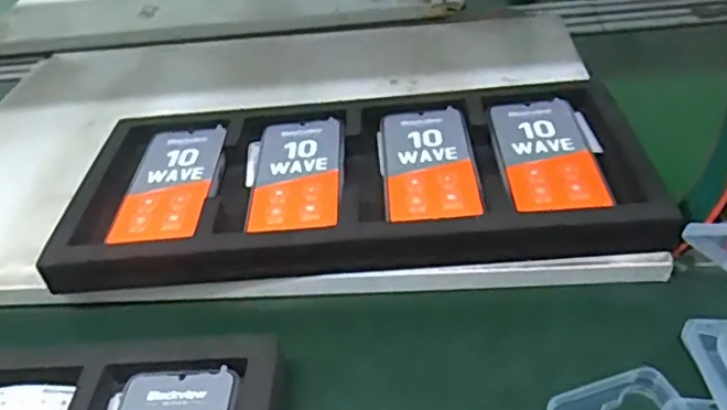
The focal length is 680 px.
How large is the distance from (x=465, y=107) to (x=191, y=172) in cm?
26.3

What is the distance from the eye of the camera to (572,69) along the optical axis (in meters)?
0.740

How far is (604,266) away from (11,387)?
0.436 metres

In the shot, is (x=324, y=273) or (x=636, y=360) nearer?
(x=636, y=360)

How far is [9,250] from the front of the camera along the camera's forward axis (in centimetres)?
58.9

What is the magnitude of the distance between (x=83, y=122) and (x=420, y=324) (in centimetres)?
48.1

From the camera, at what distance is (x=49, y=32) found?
1012 millimetres

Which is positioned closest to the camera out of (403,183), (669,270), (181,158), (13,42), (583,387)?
(583,387)

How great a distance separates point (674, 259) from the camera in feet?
1.663

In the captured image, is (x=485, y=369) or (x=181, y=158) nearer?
(x=485, y=369)

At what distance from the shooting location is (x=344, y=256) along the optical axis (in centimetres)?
52.0

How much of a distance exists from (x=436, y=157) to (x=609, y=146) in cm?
15.3

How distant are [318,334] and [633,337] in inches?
8.67

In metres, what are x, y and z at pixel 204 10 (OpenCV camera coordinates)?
(-0.237, -0.289, 1.007)

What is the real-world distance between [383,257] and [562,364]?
0.490 feet

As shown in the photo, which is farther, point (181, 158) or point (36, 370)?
point (181, 158)

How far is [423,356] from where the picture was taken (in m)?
0.469

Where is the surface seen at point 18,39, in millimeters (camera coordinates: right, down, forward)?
(-514, -247, 1008)

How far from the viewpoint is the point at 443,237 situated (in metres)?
0.510

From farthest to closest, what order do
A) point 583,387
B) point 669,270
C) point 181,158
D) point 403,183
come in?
1. point 181,158
2. point 403,183
3. point 669,270
4. point 583,387

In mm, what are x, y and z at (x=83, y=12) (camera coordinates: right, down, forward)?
(-426, -292, 1030)

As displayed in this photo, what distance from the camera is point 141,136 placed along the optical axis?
663 millimetres

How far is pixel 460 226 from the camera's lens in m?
0.510
